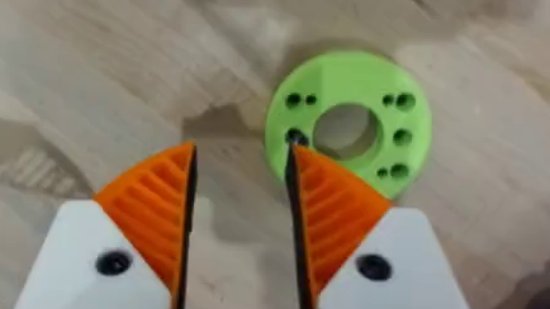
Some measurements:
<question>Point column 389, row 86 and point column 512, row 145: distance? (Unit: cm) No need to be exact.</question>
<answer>9</answer>
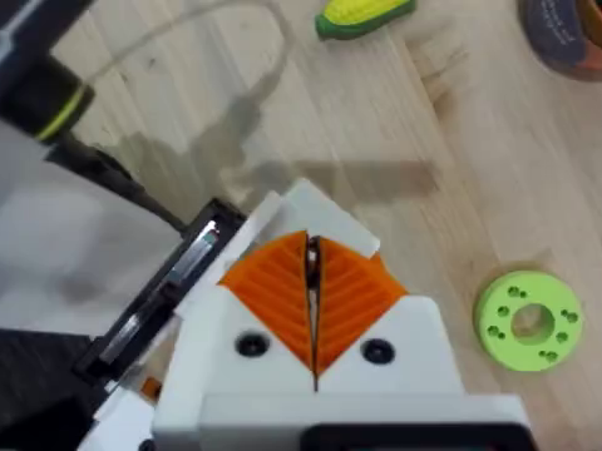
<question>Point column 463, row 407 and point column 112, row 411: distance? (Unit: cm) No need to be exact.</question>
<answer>19</answer>
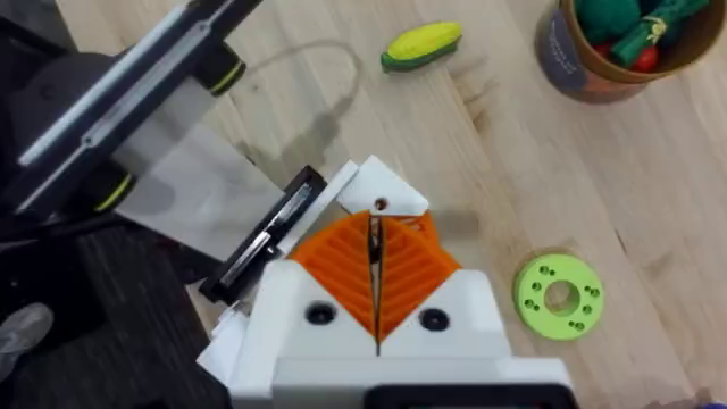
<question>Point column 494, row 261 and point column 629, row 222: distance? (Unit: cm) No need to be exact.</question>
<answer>15</answer>
